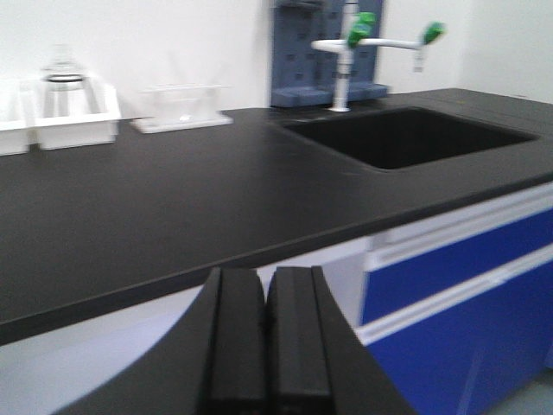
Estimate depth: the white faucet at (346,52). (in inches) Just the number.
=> 38.9
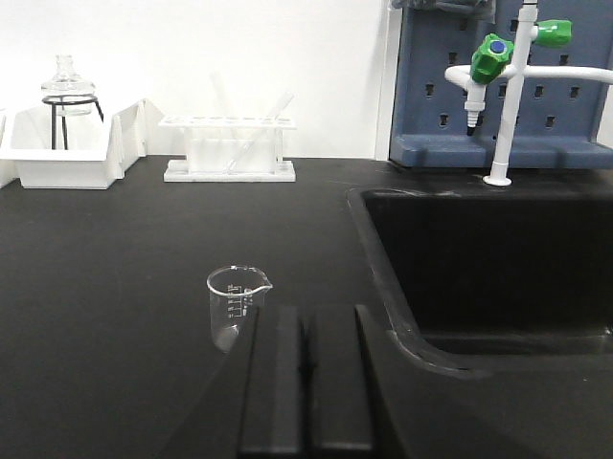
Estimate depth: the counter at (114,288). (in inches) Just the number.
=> 18.2
